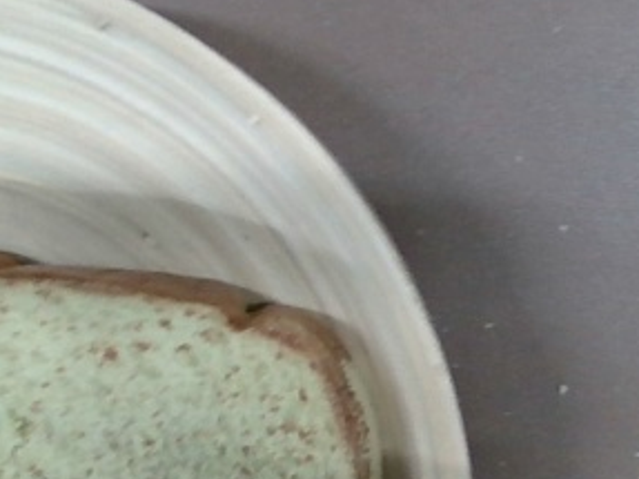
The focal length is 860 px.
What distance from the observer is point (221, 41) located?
0.805 feet

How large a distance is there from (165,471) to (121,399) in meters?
0.02

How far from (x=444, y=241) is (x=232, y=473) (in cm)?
8.3

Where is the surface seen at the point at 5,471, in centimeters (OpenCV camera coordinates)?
(-8.0, 5.9, 22.5)

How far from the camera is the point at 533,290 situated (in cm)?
23.1

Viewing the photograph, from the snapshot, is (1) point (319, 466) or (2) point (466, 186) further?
(2) point (466, 186)

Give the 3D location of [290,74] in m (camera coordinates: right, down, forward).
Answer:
(-0.008, -0.046, 0.242)

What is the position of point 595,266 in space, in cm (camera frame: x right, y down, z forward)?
(7.5, 0.7, 22.7)

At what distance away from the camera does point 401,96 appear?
0.773ft

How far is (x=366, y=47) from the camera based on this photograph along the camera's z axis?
23.7 centimetres

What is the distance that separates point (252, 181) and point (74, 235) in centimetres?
6.0

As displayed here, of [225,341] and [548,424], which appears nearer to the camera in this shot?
[225,341]

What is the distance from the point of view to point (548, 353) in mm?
231

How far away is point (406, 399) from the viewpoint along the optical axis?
199 millimetres

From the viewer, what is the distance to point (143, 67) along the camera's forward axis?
8.22 inches

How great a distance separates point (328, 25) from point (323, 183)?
6.2cm

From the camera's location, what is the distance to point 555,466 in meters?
0.23

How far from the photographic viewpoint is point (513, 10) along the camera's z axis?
0.750 feet

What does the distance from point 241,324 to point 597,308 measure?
0.10m

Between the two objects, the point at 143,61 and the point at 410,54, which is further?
the point at 410,54

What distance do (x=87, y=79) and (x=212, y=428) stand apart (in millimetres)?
90
